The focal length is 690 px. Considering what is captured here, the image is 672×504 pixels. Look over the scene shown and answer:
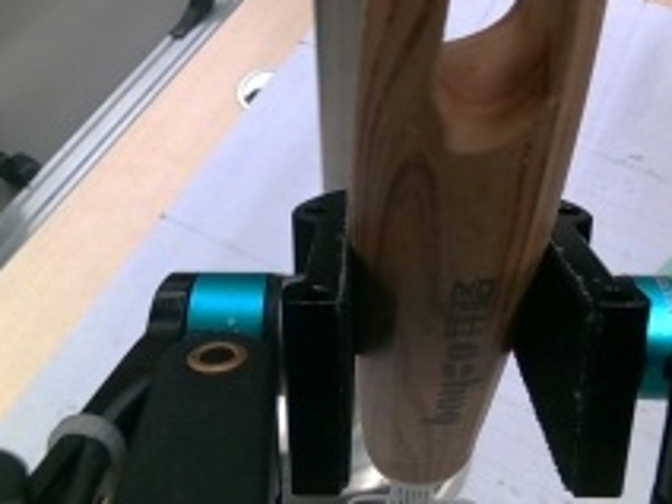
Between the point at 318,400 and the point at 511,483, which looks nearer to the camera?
the point at 318,400

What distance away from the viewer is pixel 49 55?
146.2 cm

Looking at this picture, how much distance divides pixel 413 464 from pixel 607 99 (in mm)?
489

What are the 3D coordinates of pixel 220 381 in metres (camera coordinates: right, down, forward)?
(-0.011, 0.013, 0.068)

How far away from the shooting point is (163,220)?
500 millimetres

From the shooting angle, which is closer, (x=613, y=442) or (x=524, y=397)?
(x=613, y=442)

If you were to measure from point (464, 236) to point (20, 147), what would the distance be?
1.425 meters

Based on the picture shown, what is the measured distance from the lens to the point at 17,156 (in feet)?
4.184

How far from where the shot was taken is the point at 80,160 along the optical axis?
4.333ft

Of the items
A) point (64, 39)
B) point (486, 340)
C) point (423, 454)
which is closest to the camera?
point (486, 340)

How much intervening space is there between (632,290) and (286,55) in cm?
54.1

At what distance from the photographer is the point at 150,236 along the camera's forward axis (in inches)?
19.49

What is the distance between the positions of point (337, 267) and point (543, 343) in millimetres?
30

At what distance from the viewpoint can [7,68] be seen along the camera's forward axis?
4.746ft

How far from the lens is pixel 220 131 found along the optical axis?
548 mm

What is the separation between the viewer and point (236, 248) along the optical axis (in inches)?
19.23

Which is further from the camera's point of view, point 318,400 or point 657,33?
point 657,33

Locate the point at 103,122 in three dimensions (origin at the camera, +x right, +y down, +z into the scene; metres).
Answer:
(-0.457, -0.257, 1.365)

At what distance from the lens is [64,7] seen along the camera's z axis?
5.024ft

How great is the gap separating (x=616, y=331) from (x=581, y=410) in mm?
12

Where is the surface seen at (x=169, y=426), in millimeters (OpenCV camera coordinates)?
(-15, 15, 63)

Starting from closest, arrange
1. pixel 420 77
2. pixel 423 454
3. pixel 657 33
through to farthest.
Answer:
pixel 420 77 → pixel 423 454 → pixel 657 33

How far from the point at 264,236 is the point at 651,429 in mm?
281
